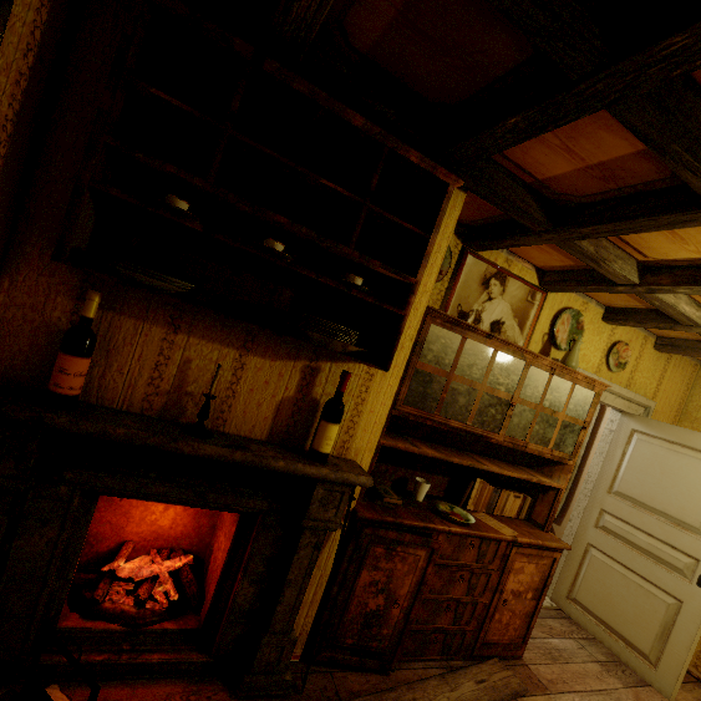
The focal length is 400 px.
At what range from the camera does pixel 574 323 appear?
3.52 m

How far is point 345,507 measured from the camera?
2.23 metres

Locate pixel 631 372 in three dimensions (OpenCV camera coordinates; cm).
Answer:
(275, 23, 395)

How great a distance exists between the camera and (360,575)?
7.51 feet

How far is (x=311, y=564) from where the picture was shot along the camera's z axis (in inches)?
80.2

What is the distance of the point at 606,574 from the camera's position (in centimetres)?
374

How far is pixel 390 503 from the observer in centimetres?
245

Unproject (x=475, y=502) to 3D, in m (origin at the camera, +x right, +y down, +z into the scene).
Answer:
(0.94, 1.16, 3.01)

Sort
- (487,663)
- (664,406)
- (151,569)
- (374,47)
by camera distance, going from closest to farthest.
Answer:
(374,47)
(151,569)
(487,663)
(664,406)

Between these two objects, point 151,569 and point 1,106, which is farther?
point 151,569

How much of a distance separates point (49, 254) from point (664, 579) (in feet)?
15.8

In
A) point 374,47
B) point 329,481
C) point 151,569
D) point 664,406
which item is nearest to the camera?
point 374,47

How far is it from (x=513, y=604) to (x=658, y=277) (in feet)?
8.02

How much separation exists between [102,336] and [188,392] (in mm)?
419

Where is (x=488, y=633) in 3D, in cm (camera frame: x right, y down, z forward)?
(99, 204, 283)

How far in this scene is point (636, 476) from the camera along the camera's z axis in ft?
12.4

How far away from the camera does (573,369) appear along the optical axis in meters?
2.90

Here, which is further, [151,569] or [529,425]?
[529,425]

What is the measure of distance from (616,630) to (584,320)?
278 centimetres

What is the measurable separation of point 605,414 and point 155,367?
17.5 feet

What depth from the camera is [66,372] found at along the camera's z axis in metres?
1.48

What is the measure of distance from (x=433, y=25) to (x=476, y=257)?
5.89ft

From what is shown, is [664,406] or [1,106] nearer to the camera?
[1,106]
